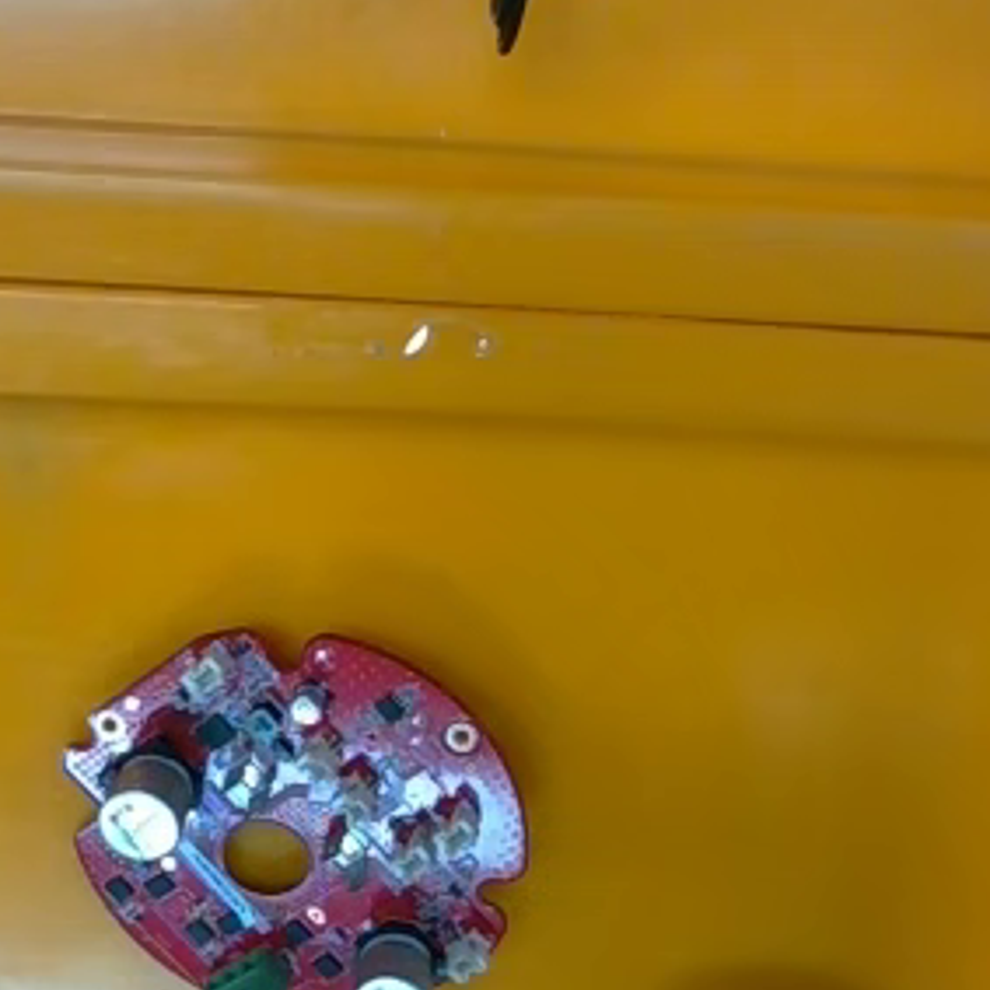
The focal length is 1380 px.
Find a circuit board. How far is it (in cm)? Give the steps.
Pixel: (393, 802)
Edge pixels: (100, 892), (496, 752)
Apparent size = √((496 − 100)² + (892 − 752)²) = 420 px
Physical size ≈ 8.9 cm
Depth = focal length × physical size ÷ apparent size = 1380 × 8.9 ÷ 420 = 29.2 cm
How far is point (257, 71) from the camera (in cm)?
23.6
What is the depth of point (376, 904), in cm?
28.4
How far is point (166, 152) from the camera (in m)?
0.222
